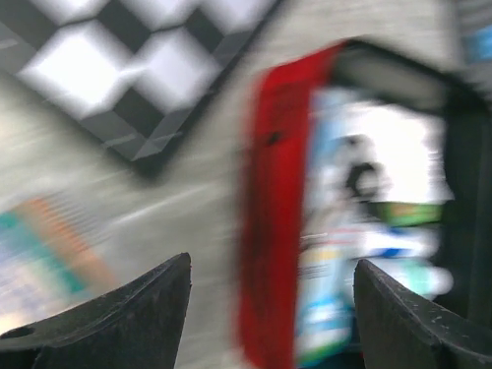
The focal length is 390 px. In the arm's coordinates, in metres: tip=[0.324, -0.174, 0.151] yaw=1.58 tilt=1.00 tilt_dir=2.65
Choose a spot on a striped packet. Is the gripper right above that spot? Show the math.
Striped packet: at (28, 262)
Where the gripper would land: (157, 234)
Gap right in the picture ~ -0.075 m
Gap up in the picture ~ -0.012 m
Picture right, in the arm's axes = (cos(yaw), sin(yaw)) = (cos(1.58), sin(1.58)) = (-0.009, 1.000)
Picture up, in the arm's axes = (-sin(yaw), cos(yaw)) = (-1.000, -0.009)
Move = gap right * picture right + gap up * picture up = -0.075 * (-0.009, 1.000) + (-0.012) * (-1.000, -0.009) = (0.013, -0.075) m
New position = tip + move = (0.324, -0.174) + (0.013, -0.075) = (0.337, -0.249) m
Distance to move = sqrt(0.013**2 + (-0.075)**2) = 0.076 m
Lined up (within 0.02 m)? 0.076 >= 0.02, so no
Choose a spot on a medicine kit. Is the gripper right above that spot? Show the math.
Medicine kit: at (278, 225)
Where the gripper would land: (157, 234)
Gap right in the picture ~ 0.060 m
Gap up in the picture ~ 0.007 m
Picture right, in the arm's axes = (cos(yaw), sin(yaw)) = (cos(1.58), sin(1.58)) = (-0.009, 1.000)
Picture up, in the arm's axes = (-sin(yaw), cos(yaw)) = (-1.000, -0.009)
Move = gap right * picture right + gap up * picture up = 0.060 * (-0.009, 1.000) + 0.007 * (-1.000, -0.009) = (-0.008, 0.060) m
New position = tip + move = (0.324, -0.174) + (-0.008, 0.060) = (0.316, -0.114) m
Distance to move = sqrt((-0.008)**2 + 0.060**2) = 0.061 m
Lined up (within 0.02 m)? 0.061 >= 0.02, so no
